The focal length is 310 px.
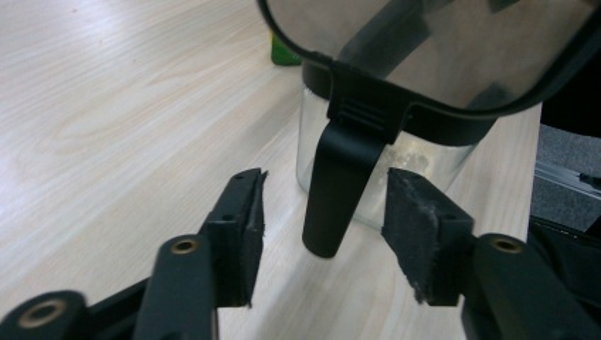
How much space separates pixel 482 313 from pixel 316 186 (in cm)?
5.8

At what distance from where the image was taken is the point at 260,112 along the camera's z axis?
216 millimetres

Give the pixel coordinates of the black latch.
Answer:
[333, 191]

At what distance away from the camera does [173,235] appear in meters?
0.150

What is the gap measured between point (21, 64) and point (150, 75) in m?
0.099

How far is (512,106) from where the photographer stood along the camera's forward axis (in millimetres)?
69

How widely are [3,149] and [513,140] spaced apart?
0.324 m

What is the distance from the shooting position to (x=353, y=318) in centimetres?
13.1

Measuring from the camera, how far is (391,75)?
79mm

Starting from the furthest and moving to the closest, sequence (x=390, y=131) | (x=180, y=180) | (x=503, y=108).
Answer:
1. (x=180, y=180)
2. (x=390, y=131)
3. (x=503, y=108)

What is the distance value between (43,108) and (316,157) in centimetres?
21.0

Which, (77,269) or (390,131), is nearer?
(390,131)

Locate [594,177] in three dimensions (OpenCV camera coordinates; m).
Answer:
(0.947, 0.024, 0.985)

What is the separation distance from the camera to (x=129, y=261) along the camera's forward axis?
0.140m

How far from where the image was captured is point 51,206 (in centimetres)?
15.7

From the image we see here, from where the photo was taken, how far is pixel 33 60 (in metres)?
0.241

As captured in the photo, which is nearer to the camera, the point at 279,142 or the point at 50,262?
the point at 50,262

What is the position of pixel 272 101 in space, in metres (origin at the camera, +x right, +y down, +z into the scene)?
(-0.020, -0.050, 0.225)
